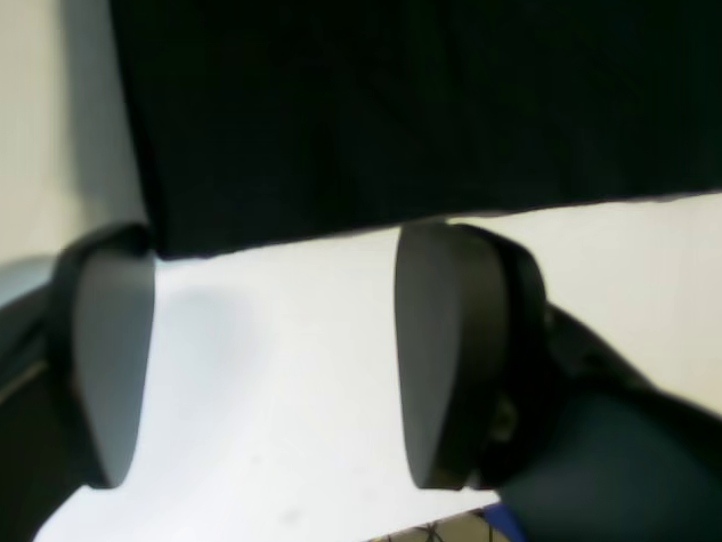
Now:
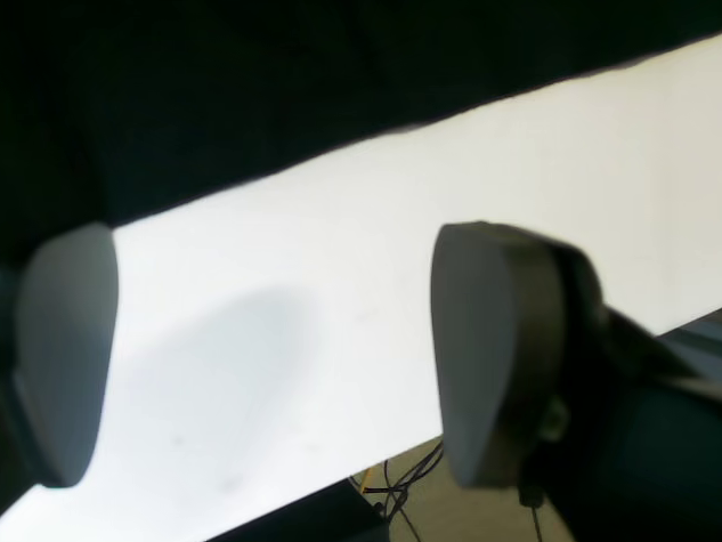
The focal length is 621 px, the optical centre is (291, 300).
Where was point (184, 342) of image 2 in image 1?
[270, 367]
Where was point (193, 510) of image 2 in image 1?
[246, 537]
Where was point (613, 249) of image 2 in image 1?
[644, 358]
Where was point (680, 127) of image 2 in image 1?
[705, 260]
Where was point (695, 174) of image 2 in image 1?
[716, 304]
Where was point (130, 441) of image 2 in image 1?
[205, 453]
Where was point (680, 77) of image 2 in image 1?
[707, 218]
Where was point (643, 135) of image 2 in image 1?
[675, 261]
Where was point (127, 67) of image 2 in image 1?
[275, 119]
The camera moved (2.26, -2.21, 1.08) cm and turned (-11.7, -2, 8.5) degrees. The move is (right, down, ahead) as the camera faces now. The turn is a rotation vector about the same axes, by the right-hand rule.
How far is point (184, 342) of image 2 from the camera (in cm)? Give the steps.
Same point in image 1: (270, 367)
Lens distortion: small
With the camera's turn undone = (270, 367) rotated by (11.7, 2, -8.5) degrees = (292, 241)
Parallax in x = 292 - 184 = 108 px
Pixels from centre = 292 - 291 = 1 px
Depth = (focal length * move right - pixels from centre * move ahead) / parallax = (621 * 2.26 - 1 * 1.08) / 108 = (1403.46 - 1.08) / 108 = 1402.38 / 108 = 13.0 cm
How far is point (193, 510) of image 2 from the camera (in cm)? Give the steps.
Same point in image 1: (246, 537)
Lens distortion: small
With the camera's turn undone = (246, 537) rotated by (11.7, 2, -8.5) degrees = (294, 403)
Parallax in y = 403 - 510 = -107 px
Pixels from centre = 403 - 300 = 103 px
Depth = (focal length * move down - pixels from centre * move ahead) / parallax = (621 * (-2.21) - 103 * 1.08) / (-107) = (-1372.41 - 111.24) / (-107) = -1483.65 / (-107) = 13.9 cm
